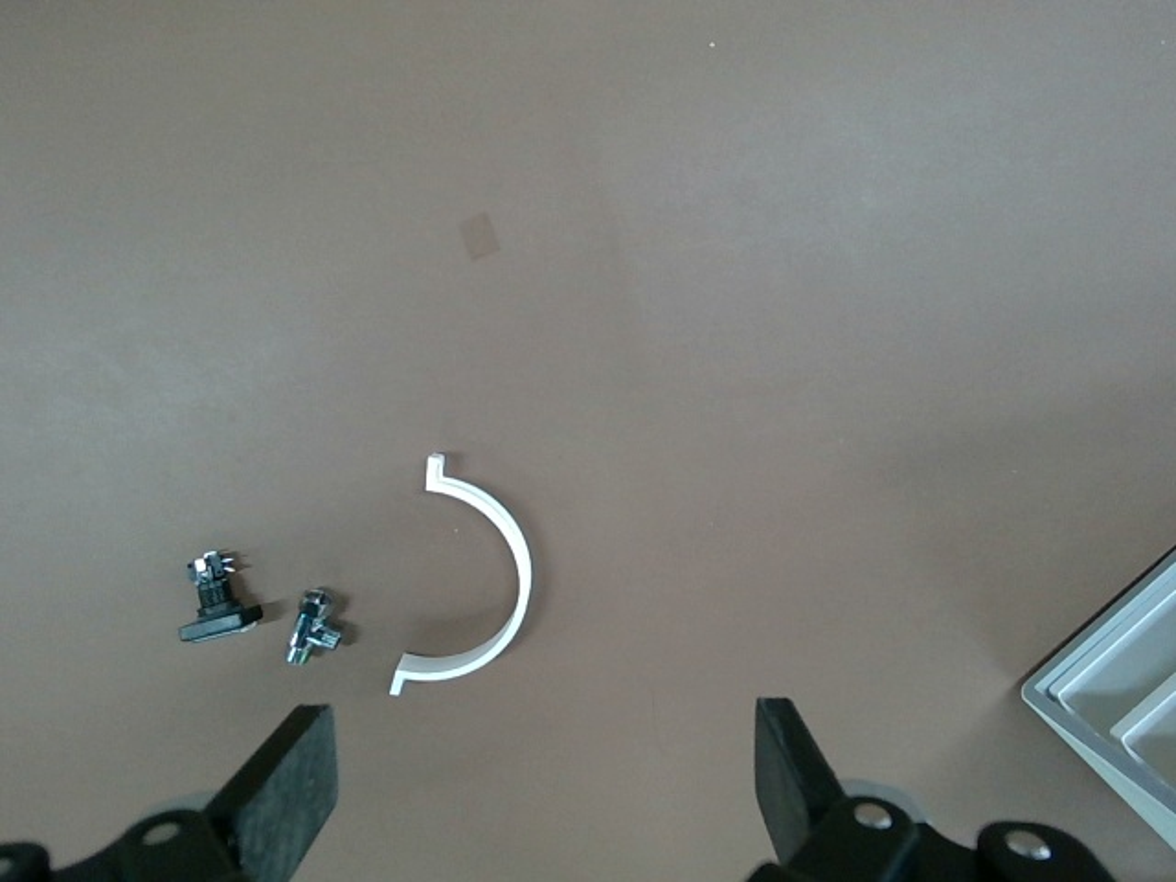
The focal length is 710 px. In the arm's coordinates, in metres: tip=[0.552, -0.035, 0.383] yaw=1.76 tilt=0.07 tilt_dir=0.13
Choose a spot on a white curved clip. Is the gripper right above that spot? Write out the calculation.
White curved clip: pixel (423, 669)
Where the gripper would land: (582, 449)
Gap right in the image ≈ -0.128 m
Gap up in the image ≈ -0.171 m
Image right, in the arm's axes = (cos(yaw), sin(yaw)) = (cos(1.76), sin(1.76)) = (-0.188, 0.982)
Image up, in the arm's axes = (-sin(yaw), cos(yaw)) = (-0.982, -0.188)
Move = gap right * image right + gap up * image up = -0.128 * (-0.188, 0.982) + (-0.171) * (-0.982, -0.188) = (0.192, -0.094) m
Target = tip + move = (0.552, -0.035) + (0.192, -0.094) = (0.744, -0.129) m
Length of the move = sqrt(0.192^2 + (-0.094)^2) = 0.214 m
Lined up (within 0.02 m)? 0.214 >= 0.02, so no
